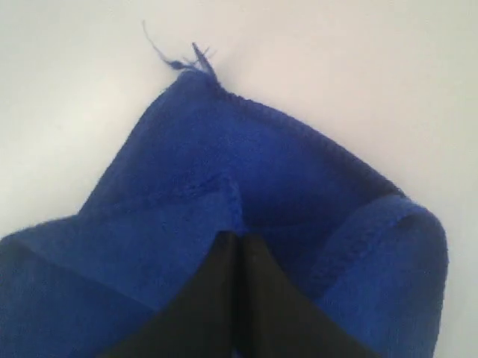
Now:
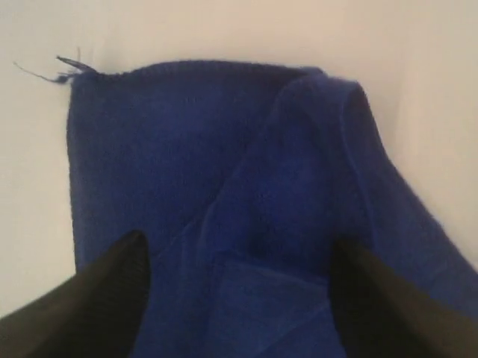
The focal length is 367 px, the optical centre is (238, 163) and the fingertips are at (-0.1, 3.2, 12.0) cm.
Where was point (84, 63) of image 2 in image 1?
[210, 65]
